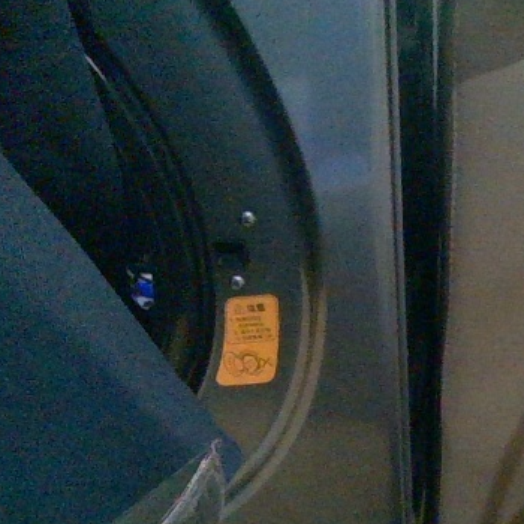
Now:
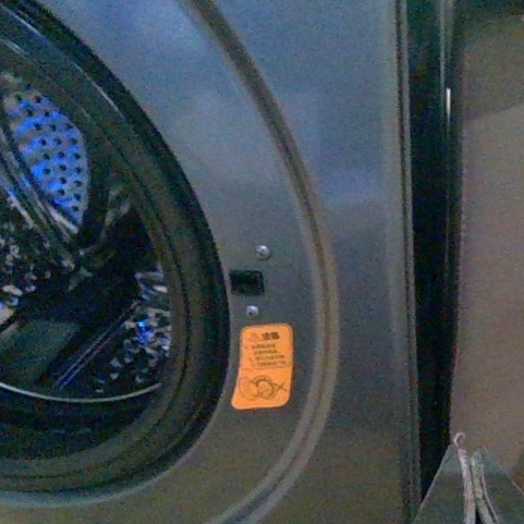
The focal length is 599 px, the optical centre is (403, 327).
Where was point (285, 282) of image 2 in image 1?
[270, 251]
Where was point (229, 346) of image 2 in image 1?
[214, 318]
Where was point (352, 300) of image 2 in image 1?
[340, 268]
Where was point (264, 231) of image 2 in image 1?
[250, 197]
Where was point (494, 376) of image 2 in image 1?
[487, 351]
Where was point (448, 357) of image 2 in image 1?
[439, 332]
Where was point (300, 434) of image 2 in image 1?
[287, 411]
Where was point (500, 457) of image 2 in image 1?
[493, 436]
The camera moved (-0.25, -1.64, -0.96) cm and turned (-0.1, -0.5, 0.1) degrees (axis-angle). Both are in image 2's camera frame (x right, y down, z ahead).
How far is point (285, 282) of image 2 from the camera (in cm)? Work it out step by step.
Same point in image 1: (270, 251)
Lens distortion: small
With the camera's turn undone = (270, 251) rotated by (0.1, 0.5, -0.1) degrees = (275, 250)
Shift in y = 250 − 282 = -32 px
Pixels from centre = 250 − 327 = -77 px
Depth = (focal length × move down − pixels from centre × move ahead) ÷ shift = (599 × (-1.64) − (-77) × (-0.96)) ÷ (-32) = (-982.36 − 73.92) ÷ (-32) = -1056.28 ÷ (-32) = 33.0 cm
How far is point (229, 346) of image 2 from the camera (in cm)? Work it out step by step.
Same point in image 1: (214, 318)
Lens distortion: small
With the camera's turn undone = (214, 318) rotated by (0.1, 0.5, -0.1) degrees = (220, 317)
Shift in y = 317 − 346 = -29 px
Pixels from centre = 317 − 327 = -10 px
Depth = (focal length × move down − pixels from centre × move ahead) ÷ shift = (599 × (-1.64) − (-10) × (-0.96)) ÷ (-29) = (-982.36 − 9.6) ÷ (-29) = -991.96 ÷ (-29) = 34.2 cm
